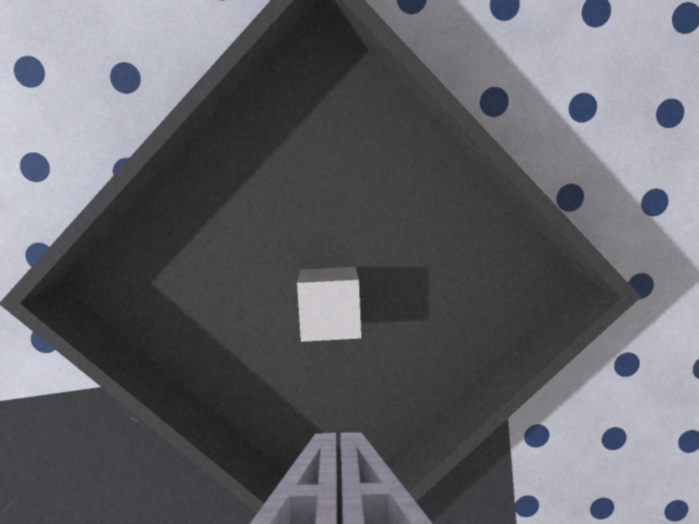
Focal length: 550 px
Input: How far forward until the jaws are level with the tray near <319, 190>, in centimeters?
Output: Still 18.4cm.
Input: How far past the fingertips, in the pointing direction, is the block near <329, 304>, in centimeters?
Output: Estimated 15.8cm.
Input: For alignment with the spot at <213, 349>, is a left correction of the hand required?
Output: Yes
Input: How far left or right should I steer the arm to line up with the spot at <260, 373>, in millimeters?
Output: Approximately 38mm left.
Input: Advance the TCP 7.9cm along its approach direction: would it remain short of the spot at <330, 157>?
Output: Yes
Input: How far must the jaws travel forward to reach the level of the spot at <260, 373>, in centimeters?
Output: 18.4cm more.
